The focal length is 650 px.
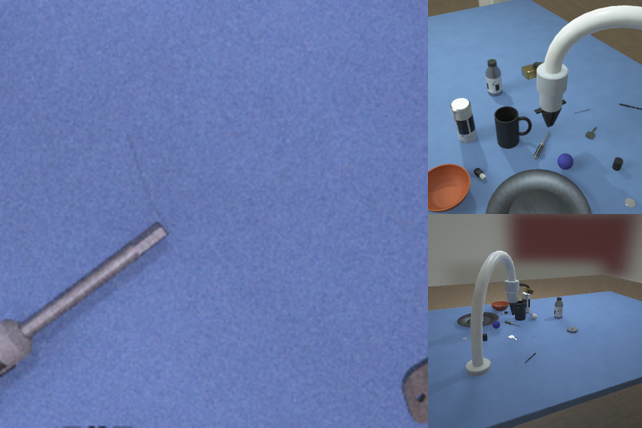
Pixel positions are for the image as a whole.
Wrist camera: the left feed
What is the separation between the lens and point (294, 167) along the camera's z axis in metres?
0.199

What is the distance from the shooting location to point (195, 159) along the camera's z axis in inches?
7.56

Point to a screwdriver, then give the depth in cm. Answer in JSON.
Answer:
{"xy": [1, 347], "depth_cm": 18.3}

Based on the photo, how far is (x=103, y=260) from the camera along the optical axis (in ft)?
0.640

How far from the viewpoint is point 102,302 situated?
199 mm
